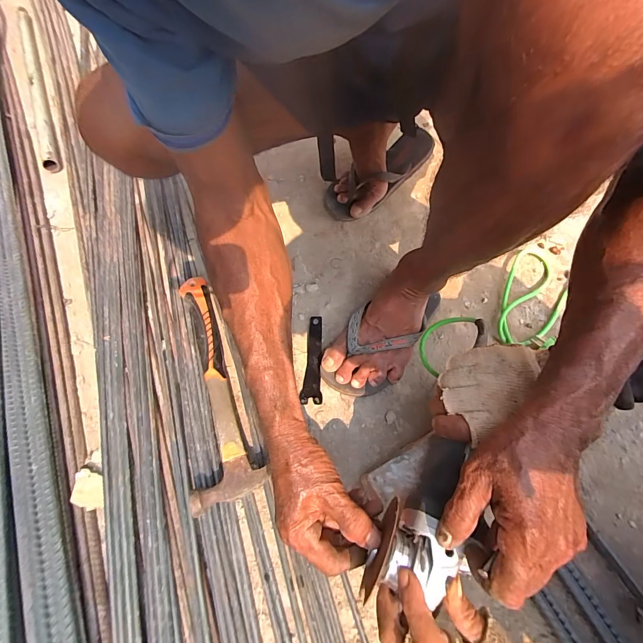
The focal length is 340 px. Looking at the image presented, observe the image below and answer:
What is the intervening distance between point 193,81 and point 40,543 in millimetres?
501

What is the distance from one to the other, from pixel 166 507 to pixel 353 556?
0.242 metres

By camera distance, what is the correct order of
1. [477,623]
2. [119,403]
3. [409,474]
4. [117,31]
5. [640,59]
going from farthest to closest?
1. [119,403]
2. [409,474]
3. [477,623]
4. [117,31]
5. [640,59]

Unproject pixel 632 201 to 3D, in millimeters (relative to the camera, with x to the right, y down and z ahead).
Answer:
(235, -90, 256)

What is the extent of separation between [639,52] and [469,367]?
280 millimetres

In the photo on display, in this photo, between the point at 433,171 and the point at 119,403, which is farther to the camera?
the point at 433,171

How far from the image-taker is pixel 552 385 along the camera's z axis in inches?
10.36

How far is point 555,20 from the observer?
12.5 centimetres

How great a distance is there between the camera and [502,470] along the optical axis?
257mm

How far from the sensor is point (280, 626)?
0.379m

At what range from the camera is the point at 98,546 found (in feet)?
1.340

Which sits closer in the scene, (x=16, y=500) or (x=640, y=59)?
(x=640, y=59)

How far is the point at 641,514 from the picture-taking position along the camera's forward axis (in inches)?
17.31

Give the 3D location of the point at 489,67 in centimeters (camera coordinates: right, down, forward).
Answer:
(8.6, -12.9, 17.3)

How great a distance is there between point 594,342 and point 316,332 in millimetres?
350

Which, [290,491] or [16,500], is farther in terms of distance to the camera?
[16,500]

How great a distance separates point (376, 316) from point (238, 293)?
0.713 ft

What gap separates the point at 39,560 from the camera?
38.0cm

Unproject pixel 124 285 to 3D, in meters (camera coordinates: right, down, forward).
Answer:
(-0.329, -0.060, 0.568)

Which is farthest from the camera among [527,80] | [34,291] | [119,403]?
[34,291]

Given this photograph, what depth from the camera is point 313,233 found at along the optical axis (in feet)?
2.140

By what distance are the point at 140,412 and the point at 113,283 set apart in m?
0.240

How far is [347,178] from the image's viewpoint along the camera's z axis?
647mm
